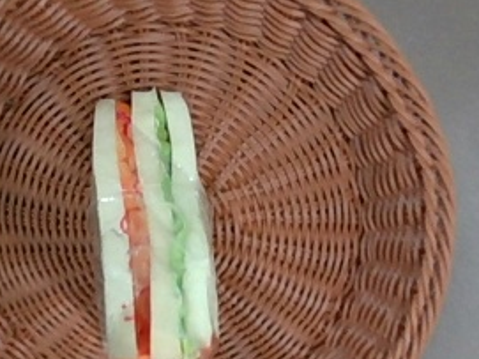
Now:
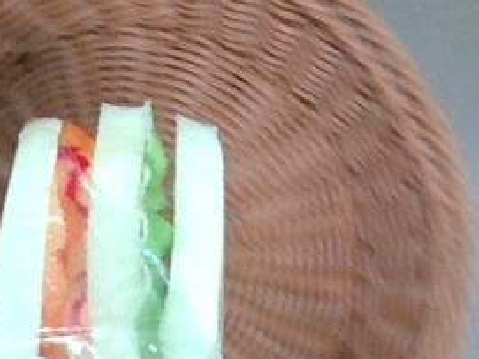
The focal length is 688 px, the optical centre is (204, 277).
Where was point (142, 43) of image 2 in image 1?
[164, 38]
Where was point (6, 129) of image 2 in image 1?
[45, 118]
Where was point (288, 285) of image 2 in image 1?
[299, 239]
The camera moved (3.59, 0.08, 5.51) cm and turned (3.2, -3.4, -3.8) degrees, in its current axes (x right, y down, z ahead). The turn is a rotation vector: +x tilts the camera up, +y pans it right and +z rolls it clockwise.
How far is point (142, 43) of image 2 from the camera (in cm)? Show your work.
Match in image 1: (164, 38)
Lens distortion: small
Without the rotation = (164, 38) rotated by (-3.2, 3.4, 3.8) degrees = (220, 80)
Parallax in x = 220 − 142 = 78 px
Pixels from centre = 220 − 204 = 16 px
Depth = (focal length × move right − pixels from centre × move ahead) ÷ parallax = (688 × 3.59 − 16 × 5.51) ÷ 78 = (2469.92 − 88.16) ÷ 78 = 2381.76 ÷ 78 = 30.5 cm
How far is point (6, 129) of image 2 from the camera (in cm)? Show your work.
Match in image 1: (45, 118)
Lens distortion: small
Without the rotation = (45, 118) rotated by (-3.2, 3.4, 3.8) degrees = (98, 151)
Parallax in x = 98 − 6 = 92 px
Pixels from centre = 98 − 204 = -106 px
Depth = (focal length × move right − pixels from centre × move ahead) ÷ parallax = (688 × 3.59 − (-106) × 5.51) ÷ 92 = (2469.92 − (-584.06)) ÷ 92 = 3053.98 ÷ 92 = 33.2 cm
